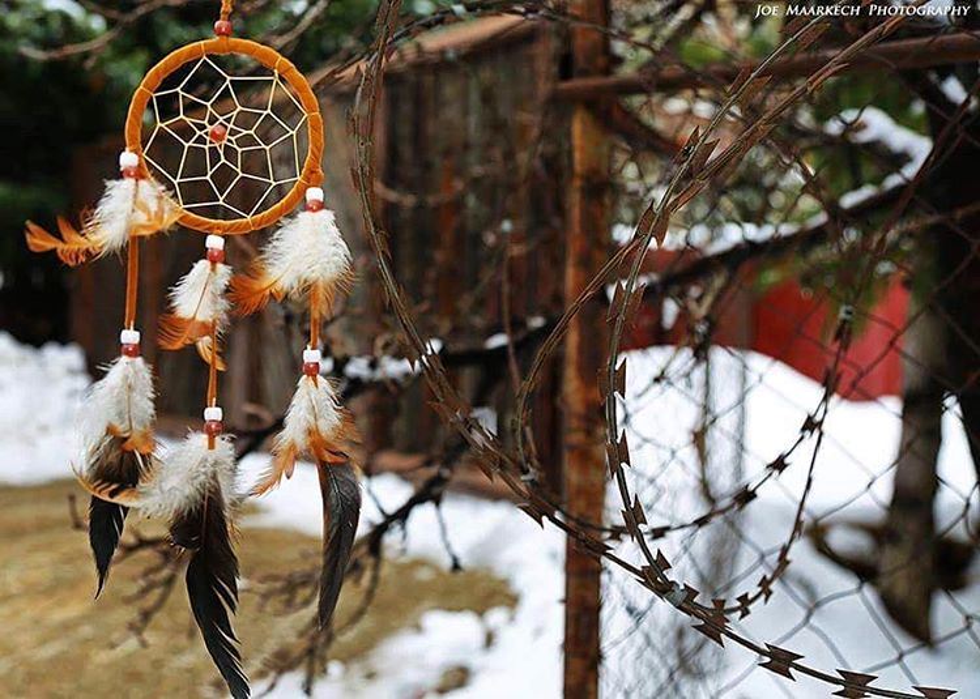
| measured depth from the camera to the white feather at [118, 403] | 26.1 in |
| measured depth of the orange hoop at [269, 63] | 26.3 in |
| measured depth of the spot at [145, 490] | 25.9 in |
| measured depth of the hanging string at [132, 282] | 26.2 in |
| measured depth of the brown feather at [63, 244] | 25.6 in |
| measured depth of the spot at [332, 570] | 25.0 in |
